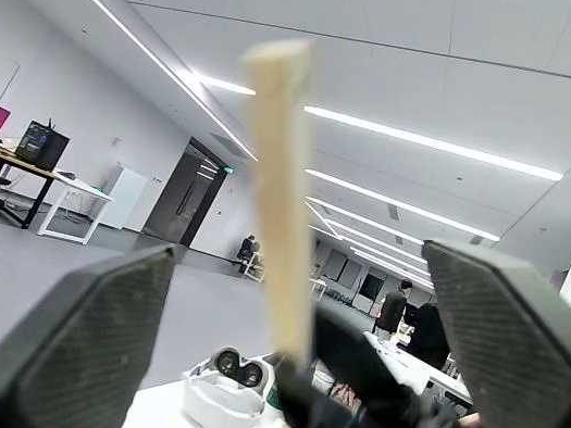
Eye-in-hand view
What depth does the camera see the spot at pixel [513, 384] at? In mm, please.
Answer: Approx. 60 millimeters
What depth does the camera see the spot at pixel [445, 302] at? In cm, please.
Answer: Approx. 8.5 centimeters
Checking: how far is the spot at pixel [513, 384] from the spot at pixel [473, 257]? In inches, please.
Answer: Approx. 1.0 inches
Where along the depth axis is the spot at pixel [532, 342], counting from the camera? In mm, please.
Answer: Approx. 56 millimeters
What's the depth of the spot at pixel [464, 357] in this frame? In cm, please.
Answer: Approx. 7.5 centimeters
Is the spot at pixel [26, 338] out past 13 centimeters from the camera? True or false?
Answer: False
